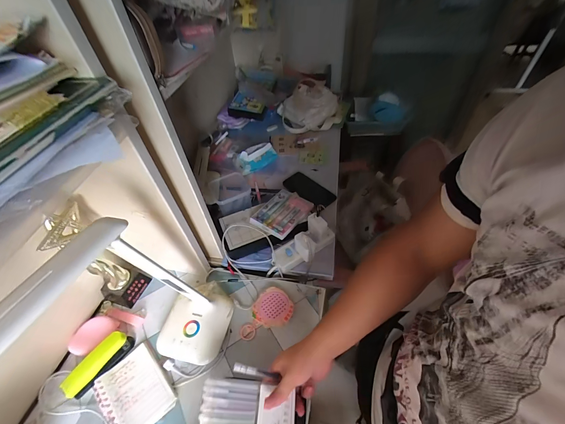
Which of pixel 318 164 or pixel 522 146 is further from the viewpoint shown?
pixel 318 164

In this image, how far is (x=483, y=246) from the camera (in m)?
0.239

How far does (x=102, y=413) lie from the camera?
1.537 ft

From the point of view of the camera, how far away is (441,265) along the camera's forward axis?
0.374 m

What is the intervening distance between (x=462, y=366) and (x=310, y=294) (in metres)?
0.358

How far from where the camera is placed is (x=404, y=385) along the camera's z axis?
331mm

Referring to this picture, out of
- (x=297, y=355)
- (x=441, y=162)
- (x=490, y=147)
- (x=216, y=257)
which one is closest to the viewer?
(x=490, y=147)

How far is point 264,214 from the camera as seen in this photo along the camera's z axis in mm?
708

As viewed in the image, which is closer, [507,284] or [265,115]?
[507,284]

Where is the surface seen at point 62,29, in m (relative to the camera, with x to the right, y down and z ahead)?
(-0.232, -0.192, 0.280)

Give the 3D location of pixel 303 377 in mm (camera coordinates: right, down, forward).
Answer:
(33, 258, 414)

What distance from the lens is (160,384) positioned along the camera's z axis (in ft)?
1.632

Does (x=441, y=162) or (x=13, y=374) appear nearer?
(x=13, y=374)

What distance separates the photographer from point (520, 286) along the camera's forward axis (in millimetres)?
198

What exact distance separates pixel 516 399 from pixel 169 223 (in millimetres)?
522

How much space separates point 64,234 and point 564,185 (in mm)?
658

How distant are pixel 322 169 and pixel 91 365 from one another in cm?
77.1

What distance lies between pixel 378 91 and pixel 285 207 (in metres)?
1.319

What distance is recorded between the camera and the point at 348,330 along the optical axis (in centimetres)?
42.0

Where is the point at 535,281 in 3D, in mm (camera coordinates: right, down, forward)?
(179, 49, 188)

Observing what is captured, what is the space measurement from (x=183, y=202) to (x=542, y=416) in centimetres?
56.3

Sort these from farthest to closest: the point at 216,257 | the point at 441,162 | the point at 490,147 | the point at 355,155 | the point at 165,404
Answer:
the point at 355,155
the point at 441,162
the point at 216,257
the point at 165,404
the point at 490,147

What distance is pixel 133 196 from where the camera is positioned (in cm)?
46.8
